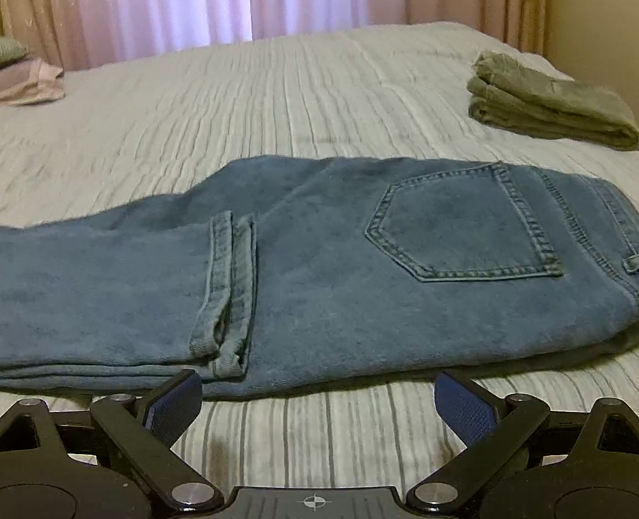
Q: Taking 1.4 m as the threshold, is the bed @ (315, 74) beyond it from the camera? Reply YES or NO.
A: NO
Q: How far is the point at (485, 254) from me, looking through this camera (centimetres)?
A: 25.0 cm or so.
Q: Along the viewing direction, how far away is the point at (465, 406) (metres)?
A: Approximately 0.104 m.
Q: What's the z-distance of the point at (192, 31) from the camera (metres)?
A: Somewhere near 1.620 m.
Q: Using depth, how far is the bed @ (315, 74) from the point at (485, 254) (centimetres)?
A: The distance is about 64.7 cm.
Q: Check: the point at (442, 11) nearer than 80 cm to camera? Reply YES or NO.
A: NO
